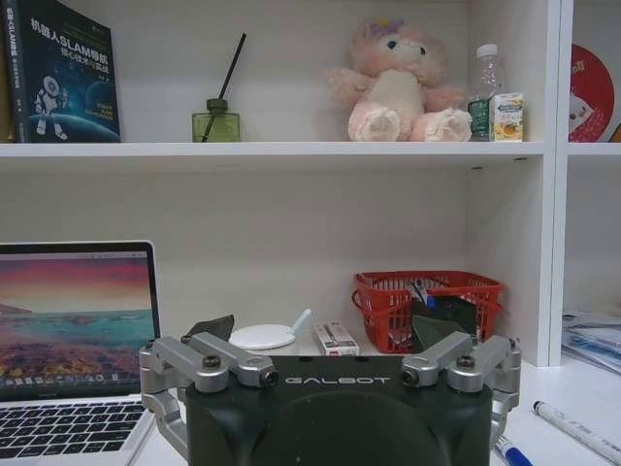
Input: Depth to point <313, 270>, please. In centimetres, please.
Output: Around 79.0 centimetres.
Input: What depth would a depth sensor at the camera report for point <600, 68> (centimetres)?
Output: Around 72.1 centimetres.
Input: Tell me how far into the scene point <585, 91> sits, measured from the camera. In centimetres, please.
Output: Around 72.2 centimetres.
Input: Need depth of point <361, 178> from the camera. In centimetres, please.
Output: Around 78.3 centimetres.
